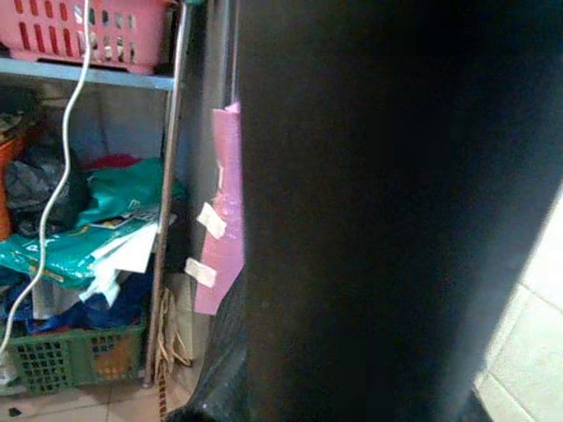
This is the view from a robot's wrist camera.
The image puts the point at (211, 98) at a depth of 571 mm.
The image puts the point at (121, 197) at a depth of 787 mm.
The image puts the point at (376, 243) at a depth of 55 mm.
